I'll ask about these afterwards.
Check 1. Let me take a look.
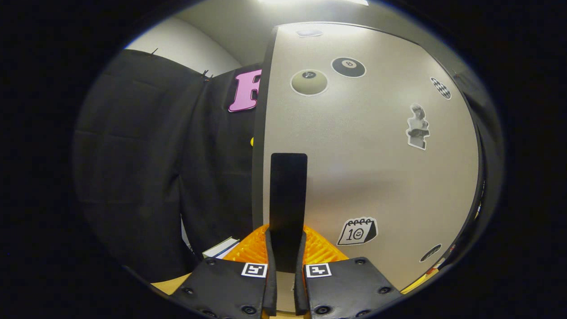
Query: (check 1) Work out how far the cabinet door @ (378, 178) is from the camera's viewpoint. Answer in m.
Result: 0.124
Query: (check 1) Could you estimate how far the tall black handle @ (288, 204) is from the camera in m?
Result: 0.116
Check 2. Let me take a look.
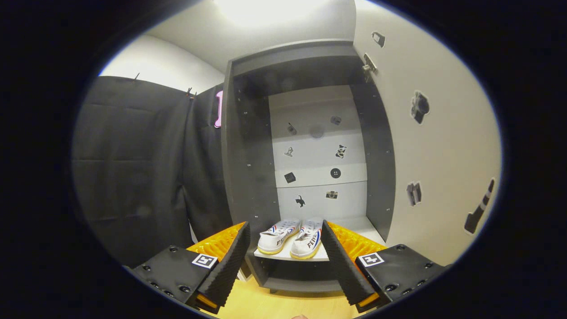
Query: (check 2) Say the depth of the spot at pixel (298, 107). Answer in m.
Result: 0.560
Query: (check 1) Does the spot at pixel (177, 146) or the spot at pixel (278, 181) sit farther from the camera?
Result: spot at pixel (177, 146)
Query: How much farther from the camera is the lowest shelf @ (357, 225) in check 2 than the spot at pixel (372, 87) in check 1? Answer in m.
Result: 0.264
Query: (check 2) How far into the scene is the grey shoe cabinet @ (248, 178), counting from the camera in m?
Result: 0.364
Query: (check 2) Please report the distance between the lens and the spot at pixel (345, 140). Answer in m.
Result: 0.503
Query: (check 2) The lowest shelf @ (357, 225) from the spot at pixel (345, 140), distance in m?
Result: 0.344
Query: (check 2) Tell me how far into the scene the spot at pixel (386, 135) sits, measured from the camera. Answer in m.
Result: 0.268
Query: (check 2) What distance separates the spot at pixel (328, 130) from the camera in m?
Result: 0.523
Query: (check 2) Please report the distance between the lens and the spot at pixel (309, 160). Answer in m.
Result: 0.530
